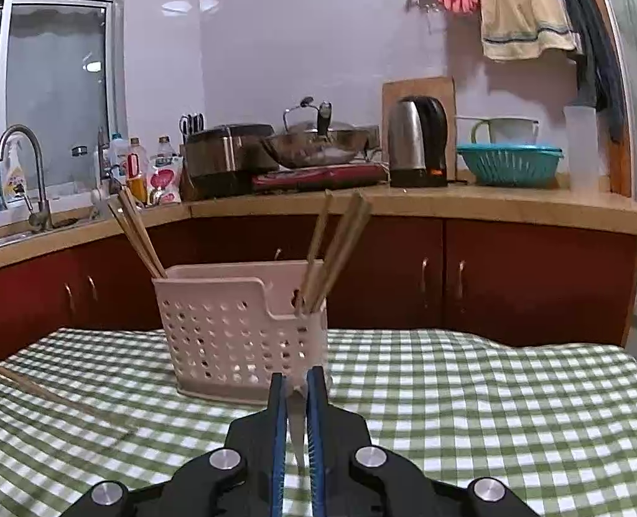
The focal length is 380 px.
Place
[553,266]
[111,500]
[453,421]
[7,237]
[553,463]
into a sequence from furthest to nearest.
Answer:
[7,237]
[553,266]
[453,421]
[553,463]
[111,500]

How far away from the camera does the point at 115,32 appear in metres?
1.369

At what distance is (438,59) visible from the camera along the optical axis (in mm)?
1103

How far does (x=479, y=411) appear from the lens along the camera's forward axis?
0.349 m

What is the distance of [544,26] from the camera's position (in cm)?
79.1

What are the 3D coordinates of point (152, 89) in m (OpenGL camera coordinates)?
(-0.736, 0.785, -1.502)

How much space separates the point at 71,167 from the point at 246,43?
3.105 feet

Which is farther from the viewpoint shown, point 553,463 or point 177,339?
point 177,339

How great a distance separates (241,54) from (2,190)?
3.832 ft

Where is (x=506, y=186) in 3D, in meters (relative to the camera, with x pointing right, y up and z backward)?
(0.479, 0.190, -0.882)

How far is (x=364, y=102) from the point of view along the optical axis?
1.293 meters

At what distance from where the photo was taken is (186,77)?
1645 millimetres

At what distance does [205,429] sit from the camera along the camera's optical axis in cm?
35.5

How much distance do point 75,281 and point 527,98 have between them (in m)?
1.356

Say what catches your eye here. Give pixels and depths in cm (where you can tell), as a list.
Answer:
- chopstick (45, 392)
- green checked tablecloth (511, 429): 31.1 cm
- pale perforated utensil caddy (237, 342): 38.3 cm

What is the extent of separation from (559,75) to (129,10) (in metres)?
1.739

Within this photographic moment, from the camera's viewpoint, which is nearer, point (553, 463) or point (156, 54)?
point (553, 463)

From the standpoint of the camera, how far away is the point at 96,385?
436 mm
